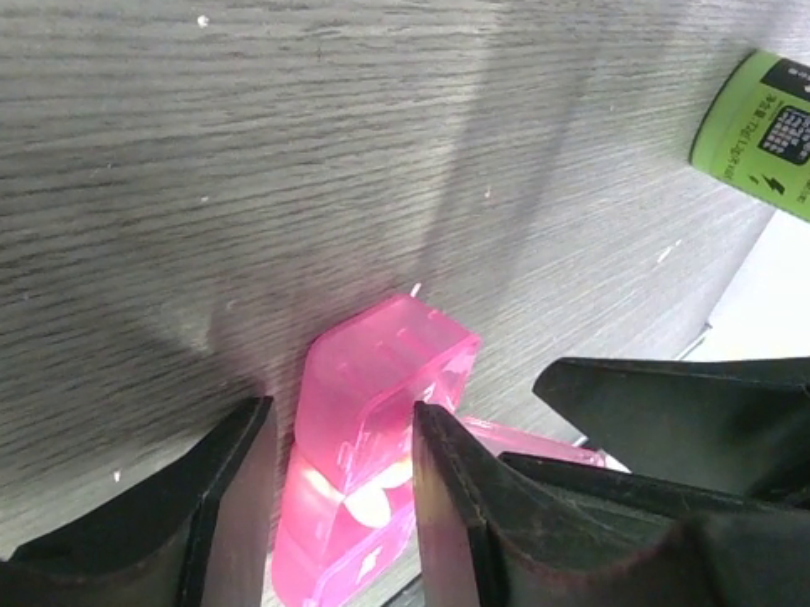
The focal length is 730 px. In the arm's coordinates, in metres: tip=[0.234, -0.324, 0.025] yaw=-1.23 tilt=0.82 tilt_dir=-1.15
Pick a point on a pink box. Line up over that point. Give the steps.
Pink box: at (394, 357)
Going straight down, the gripper lands at: (336, 411)
Error right in the picture ≈ 0.012 m
Error up in the picture ≈ 0.012 m
Picture right, in the arm's axes = (cos(yaw), sin(yaw)) = (cos(-1.23), sin(-1.23)) = (0.334, -0.942)
Picture up, in the arm's axes = (-sin(yaw), cos(yaw)) = (0.942, 0.334)
Move = error right × picture right + error up × picture up = 0.012 × (0.334, -0.942) + 0.012 × (0.942, 0.334) = (0.015, -0.007) m
Goal = tip + move = (0.234, -0.324) + (0.015, -0.007) = (0.249, -0.331) m
Length of the move = √(0.015² + (-0.007)²) = 0.017 m
Already lined up (within 0.02 m)? 0.017 < 0.02, so yes
